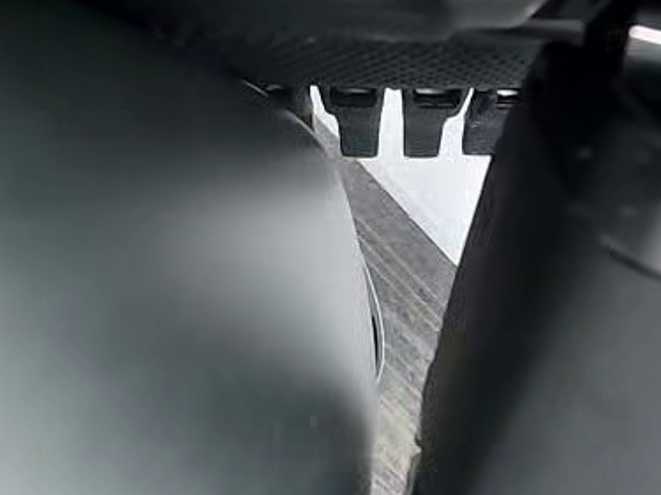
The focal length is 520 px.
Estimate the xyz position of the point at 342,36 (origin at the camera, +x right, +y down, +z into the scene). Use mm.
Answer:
(2, -26, 64)

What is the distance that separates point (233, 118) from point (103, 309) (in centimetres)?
3.1

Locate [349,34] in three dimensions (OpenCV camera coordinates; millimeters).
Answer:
(2, -26, 62)

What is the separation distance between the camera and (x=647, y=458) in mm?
49

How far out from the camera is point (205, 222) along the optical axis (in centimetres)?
6.6

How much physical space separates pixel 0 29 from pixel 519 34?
54 mm

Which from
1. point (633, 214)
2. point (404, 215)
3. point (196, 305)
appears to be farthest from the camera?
point (404, 215)

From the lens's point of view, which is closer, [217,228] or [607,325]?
[607,325]

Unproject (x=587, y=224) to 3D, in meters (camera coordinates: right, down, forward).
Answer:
(0.022, -0.002, 0.043)

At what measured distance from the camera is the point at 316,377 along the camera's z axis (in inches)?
3.06

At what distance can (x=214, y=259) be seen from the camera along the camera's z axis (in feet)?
0.217

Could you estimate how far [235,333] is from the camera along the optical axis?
2.67 inches

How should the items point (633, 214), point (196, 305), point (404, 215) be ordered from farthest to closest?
point (404, 215), point (196, 305), point (633, 214)

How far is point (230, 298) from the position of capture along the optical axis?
0.067m

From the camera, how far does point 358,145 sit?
12.5 cm

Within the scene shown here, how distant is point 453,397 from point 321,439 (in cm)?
2.4

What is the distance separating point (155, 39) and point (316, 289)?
4.0cm

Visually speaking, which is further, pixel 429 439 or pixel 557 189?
pixel 429 439

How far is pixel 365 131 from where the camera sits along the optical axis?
117 millimetres

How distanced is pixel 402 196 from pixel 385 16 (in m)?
0.545

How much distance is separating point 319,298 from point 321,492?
0.027m

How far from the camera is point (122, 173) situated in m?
0.059

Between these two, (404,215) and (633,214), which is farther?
(404,215)
